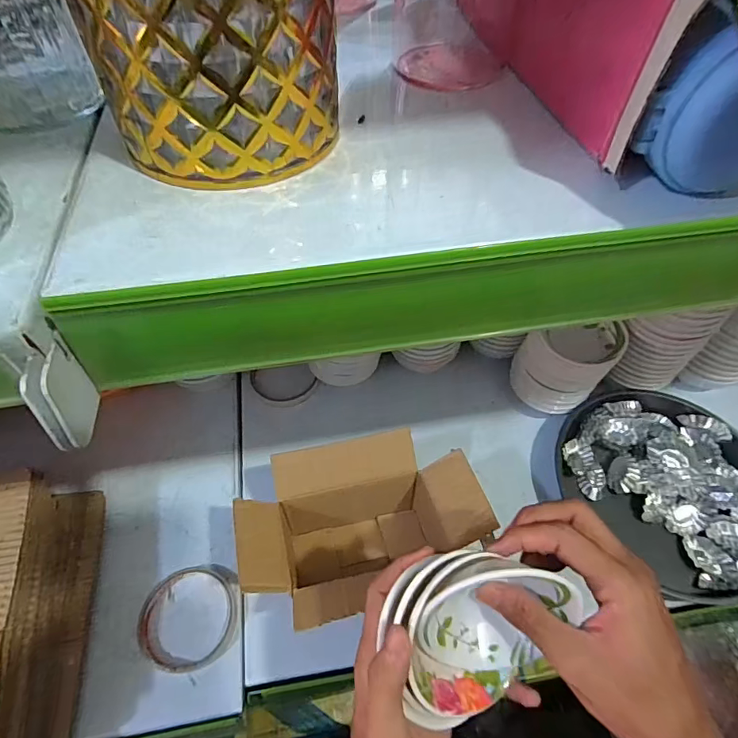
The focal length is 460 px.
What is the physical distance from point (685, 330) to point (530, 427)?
0.180 metres

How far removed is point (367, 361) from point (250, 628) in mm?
302

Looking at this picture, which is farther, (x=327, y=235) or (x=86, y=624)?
(x=86, y=624)

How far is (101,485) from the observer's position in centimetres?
49.2

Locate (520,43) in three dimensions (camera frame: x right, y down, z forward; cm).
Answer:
(8.1, -17.5, 25.3)

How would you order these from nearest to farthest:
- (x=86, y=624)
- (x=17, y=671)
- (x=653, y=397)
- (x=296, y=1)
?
(x=296, y=1)
(x=17, y=671)
(x=86, y=624)
(x=653, y=397)

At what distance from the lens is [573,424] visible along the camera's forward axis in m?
0.503

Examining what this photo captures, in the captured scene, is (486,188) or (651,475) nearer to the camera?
(486,188)

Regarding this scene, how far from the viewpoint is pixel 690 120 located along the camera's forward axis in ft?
0.540

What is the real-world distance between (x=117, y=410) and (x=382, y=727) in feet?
1.379

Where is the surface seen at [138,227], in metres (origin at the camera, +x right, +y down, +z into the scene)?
(-0.089, -0.055, 0.178)

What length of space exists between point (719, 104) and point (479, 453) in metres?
0.407

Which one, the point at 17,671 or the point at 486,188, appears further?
the point at 17,671

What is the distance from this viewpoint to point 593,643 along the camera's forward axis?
23.6 centimetres

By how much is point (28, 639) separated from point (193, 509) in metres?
0.164

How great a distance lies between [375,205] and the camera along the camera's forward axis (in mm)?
189

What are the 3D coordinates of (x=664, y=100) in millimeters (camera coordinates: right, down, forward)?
(105, -95, 168)

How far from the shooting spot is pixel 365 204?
19.0 cm

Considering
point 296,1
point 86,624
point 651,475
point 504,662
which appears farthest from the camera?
point 651,475

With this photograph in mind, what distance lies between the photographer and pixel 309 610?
1.060 feet

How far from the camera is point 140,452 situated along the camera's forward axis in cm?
51.6

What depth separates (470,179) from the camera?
201mm

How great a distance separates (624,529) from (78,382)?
0.499 m
